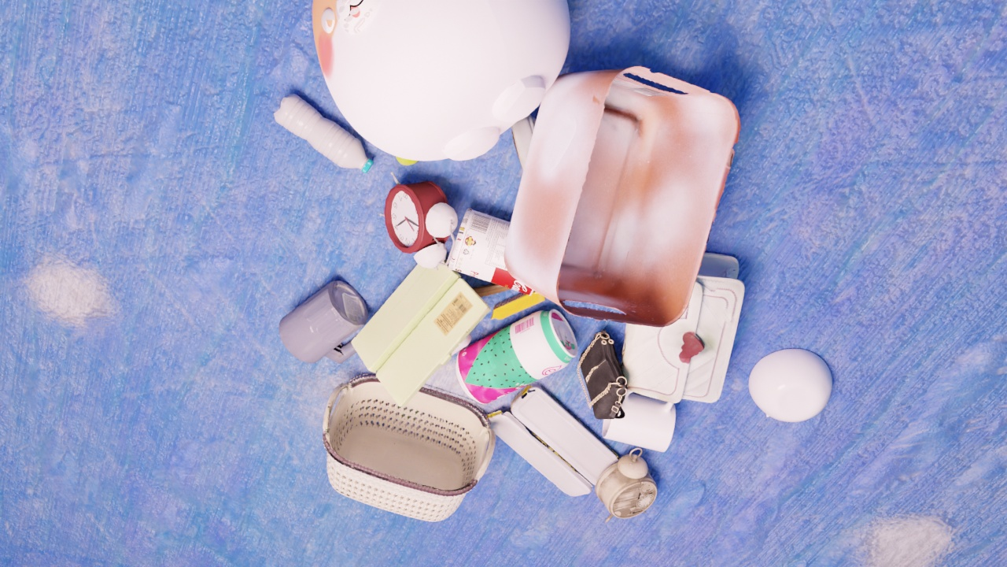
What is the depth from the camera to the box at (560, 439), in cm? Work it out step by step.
Opposite edges: (510, 404), (597, 481)
Physical size parallel to the image plane ≈ 18.5 cm
Size in the image = √((597 − 510)² + (481 − 404)²) = 116 px
Focal length ≈ 720 px
Distance = focal length × physical size / size in the image = 720 × 18.5 / 116 = 114.8 cm
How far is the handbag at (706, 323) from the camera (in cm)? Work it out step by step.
Opposite edges: (706, 252), (706, 403)
Physical size parallel to the image plane ≈ 20.3 cm
Size in the image = 403 − 252 = 151 px
Distance = focal length × physical size / size in the image = 720 × 20.3 / 151 = 96.8 cm
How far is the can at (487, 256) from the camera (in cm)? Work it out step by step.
Opposite edges: (447, 262), (532, 289)
Physical size parallel to the image plane ≈ 12.0 cm
Size in the image = √((532 − 447)² + (289 − 262)²) = 89 px
Distance = focal length × physical size / size in the image = 720 × 12.0 / 89 = 97.1 cm
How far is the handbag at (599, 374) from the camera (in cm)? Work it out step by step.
Opposite edges: (595, 333), (623, 416)
Physical size parallel to the image plane ≈ 12.3 cm
Size in the image = √((623 − 595)² + (416 − 333)²) = 88 px
Distance = focal length × physical size / size in the image = 720 × 12.3 / 88 = 100.6 cm
